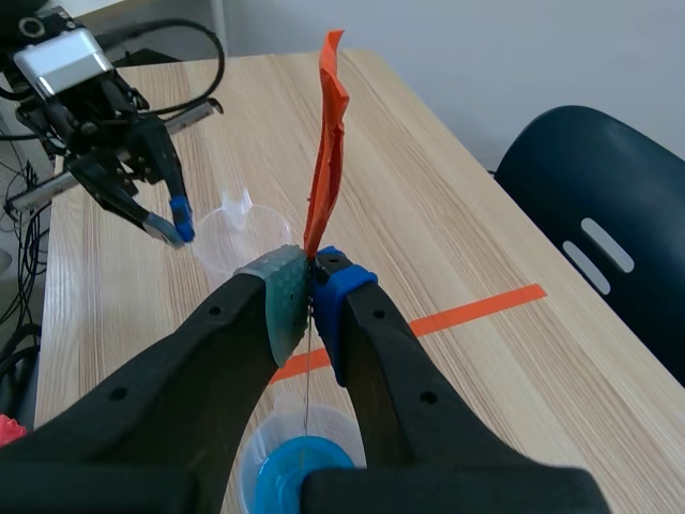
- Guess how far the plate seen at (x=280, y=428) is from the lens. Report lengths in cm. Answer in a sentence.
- The range from the camera to the plate seen at (x=280, y=428) is 37.2 cm.
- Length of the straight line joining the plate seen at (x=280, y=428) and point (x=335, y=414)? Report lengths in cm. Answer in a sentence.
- Taking depth into account, the plate seen at (x=280, y=428) and point (x=335, y=414) are 5.0 cm apart.
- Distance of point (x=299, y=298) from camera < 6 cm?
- Nope
